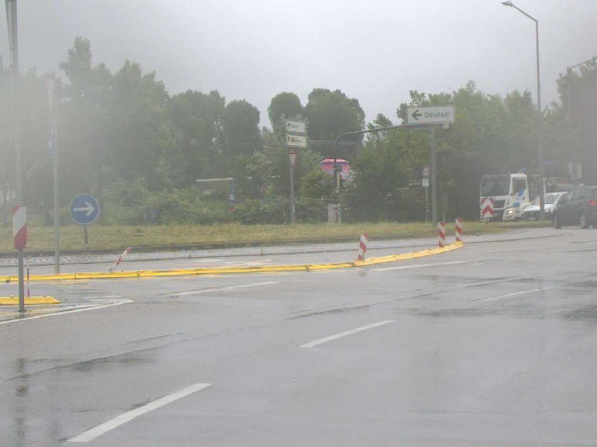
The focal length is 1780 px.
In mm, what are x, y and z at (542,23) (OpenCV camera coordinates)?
(6176, -5039, 44836)

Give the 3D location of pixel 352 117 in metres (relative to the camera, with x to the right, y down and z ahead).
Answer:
(1.39, -2.70, 45.74)

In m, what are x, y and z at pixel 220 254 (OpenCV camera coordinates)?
(-1.46, 0.57, 33.21)

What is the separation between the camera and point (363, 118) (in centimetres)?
4564

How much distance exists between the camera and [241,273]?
28088mm

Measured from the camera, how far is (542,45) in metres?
45.0

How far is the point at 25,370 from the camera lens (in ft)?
68.9

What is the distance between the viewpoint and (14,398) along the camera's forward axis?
20.8 m

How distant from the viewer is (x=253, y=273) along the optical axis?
92.1 ft

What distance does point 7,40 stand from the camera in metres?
20.9

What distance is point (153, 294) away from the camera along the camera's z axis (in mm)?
23144

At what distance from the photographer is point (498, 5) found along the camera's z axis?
1771 inches
